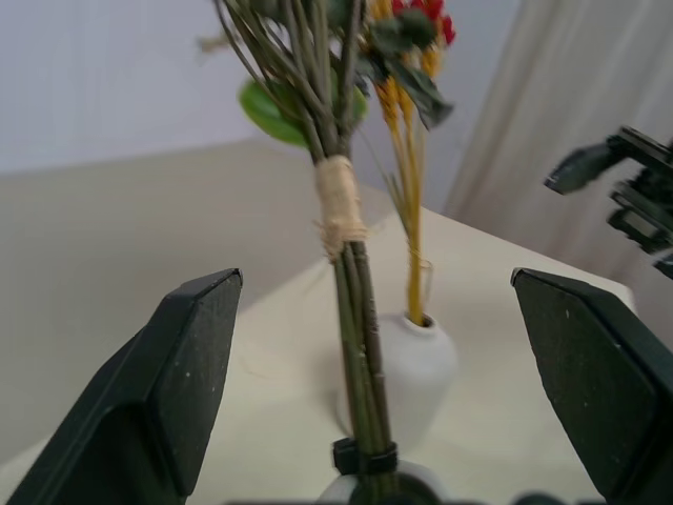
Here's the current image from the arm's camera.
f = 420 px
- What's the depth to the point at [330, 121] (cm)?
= 11.2
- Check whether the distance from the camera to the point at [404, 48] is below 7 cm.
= Nope.
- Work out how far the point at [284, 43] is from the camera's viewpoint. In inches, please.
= 4.3
